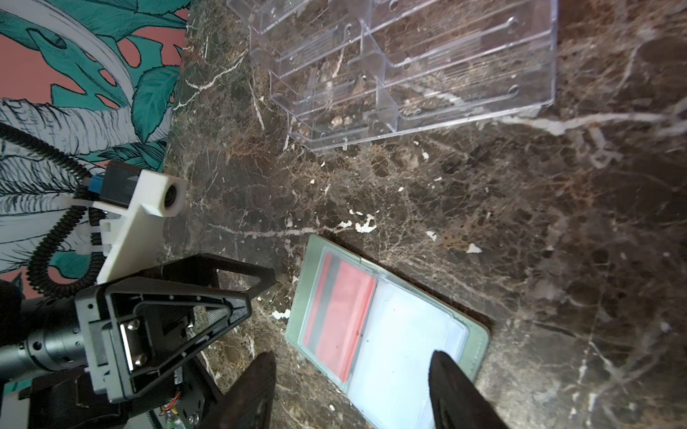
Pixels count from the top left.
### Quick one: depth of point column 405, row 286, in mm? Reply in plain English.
The estimated depth of point column 405, row 286 from the camera is 184 mm.

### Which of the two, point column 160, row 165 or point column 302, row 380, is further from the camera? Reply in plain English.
For point column 160, row 165 versus point column 302, row 380, the deeper object is point column 160, row 165.

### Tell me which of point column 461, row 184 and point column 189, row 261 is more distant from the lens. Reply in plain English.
When point column 461, row 184 and point column 189, row 261 are compared by camera distance, the farther is point column 189, row 261.

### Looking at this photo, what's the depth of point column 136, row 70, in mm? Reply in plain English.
Point column 136, row 70 appears at a camera distance of 546 mm.

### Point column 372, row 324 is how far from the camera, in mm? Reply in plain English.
Point column 372, row 324 appears at a camera distance of 192 mm.

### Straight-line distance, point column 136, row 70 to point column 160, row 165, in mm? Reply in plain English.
The distance separating point column 136, row 70 and point column 160, row 165 is roughly 182 mm.

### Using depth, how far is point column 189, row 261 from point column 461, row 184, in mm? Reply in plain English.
Between point column 189, row 261 and point column 461, row 184, the distance is 243 mm.

